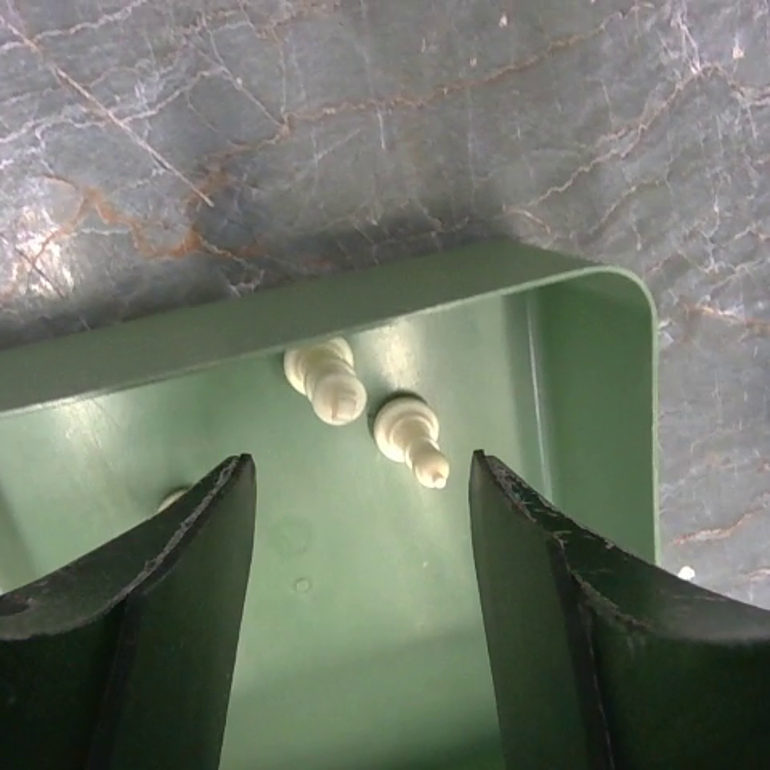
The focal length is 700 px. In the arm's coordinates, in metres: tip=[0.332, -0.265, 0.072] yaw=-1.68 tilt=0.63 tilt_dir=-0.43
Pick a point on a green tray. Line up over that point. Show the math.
Green tray: pixel (21, 453)
Spot straight below the gripper: (319, 393)
Error right in the picture ≈ -0.084 m
Error up in the picture ≈ -0.012 m
Picture right, in the arm's axes = (cos(yaw), sin(yaw)) = (cos(-1.68), sin(-1.68)) = (-0.109, -0.994)
Picture up, in the arm's axes = (-sin(yaw), cos(yaw)) = (0.994, -0.109)
Move = error right × picture right + error up × picture up = -0.084 × (-0.109, -0.994) + (-0.012) × (0.994, -0.109) = (-0.003, 0.085) m
Goal = tip + move = (0.332, -0.265) + (-0.003, 0.085) = (0.329, -0.180) m
Distance to move = √((-0.003)² + 0.085²) = 0.085 m
Lined up already (within 0.02 m)? 0.085 ≥ 0.02, so no
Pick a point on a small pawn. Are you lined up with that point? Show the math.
Small pawn: pixel (403, 424)
Spot straight below the gripper: (319, 393)
Error right in the picture ≈ 0.023 m
Error up in the picture ≈ -0.008 m
Picture right, in the arm's axes = (cos(yaw), sin(yaw)) = (cos(-1.68), sin(-1.68)) = (-0.109, -0.994)
Picture up, in the arm's axes = (-sin(yaw), cos(yaw)) = (0.994, -0.109)
Move = error right × picture right + error up × picture up = 0.023 × (-0.109, -0.994) + (-0.008) × (0.994, -0.109) = (-0.010, -0.022) m
Goal = tip + move = (0.332, -0.265) + (-0.010, -0.022) = (0.322, -0.287) m
Distance to move = √((-0.010)² + (-0.022)²) = 0.024 m
Lined up (within 0.02 m)? 0.024 ≥ 0.02, so no
